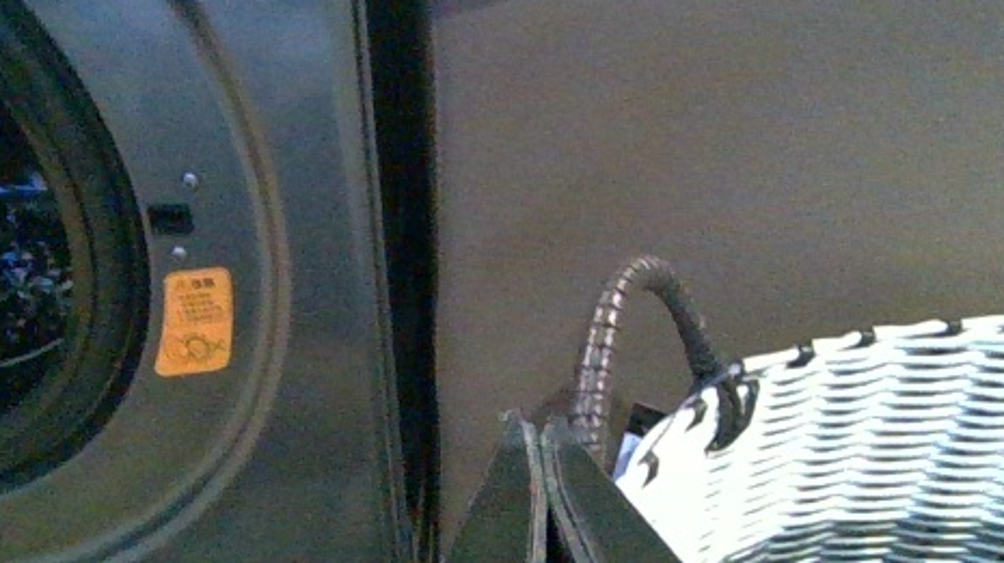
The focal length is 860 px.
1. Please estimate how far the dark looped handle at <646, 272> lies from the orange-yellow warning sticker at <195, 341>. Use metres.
0.236 metres
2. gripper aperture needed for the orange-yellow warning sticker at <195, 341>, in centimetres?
3.3 centimetres
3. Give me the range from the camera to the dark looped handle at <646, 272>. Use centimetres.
27.4 centimetres
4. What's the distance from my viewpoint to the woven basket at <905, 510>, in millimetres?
430 millimetres
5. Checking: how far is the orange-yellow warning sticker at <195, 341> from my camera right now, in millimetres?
416 millimetres
